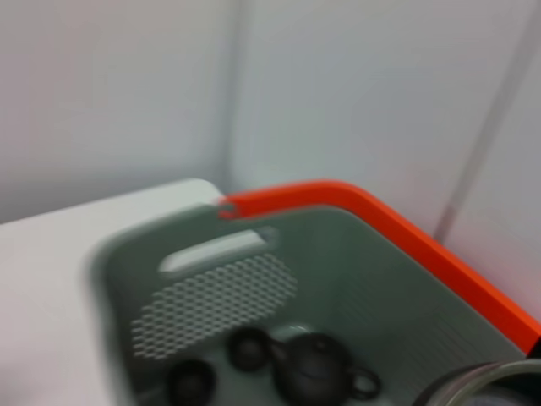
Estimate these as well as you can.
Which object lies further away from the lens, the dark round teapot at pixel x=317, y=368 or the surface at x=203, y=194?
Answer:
The surface at x=203, y=194.
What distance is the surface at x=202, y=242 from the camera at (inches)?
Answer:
17.6 inches.
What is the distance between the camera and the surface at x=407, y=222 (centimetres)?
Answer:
43.5 centimetres.
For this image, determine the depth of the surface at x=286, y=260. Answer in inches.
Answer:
20.2 inches.
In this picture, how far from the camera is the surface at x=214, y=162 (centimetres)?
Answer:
85.3 centimetres.
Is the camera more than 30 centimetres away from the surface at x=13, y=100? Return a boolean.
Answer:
True
